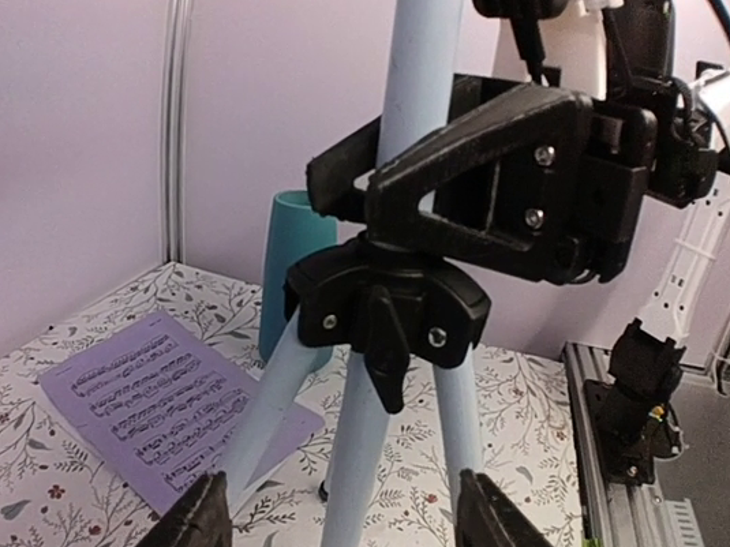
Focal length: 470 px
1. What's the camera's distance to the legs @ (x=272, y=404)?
Around 13.9 centimeters.
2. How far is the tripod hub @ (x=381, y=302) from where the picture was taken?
I'd say 12.4 centimeters.
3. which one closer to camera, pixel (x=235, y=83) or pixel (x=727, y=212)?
Closer: pixel (x=727, y=212)
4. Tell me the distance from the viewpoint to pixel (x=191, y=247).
Its depth is about 84.5 centimeters.
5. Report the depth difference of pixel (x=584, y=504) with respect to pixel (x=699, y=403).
-16.4 centimeters.
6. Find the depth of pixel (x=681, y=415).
It's 55.4 centimeters away.
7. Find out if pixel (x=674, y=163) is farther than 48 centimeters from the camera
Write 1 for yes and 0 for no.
0
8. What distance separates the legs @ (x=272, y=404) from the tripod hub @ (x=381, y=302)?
Close to 4.9 centimeters.
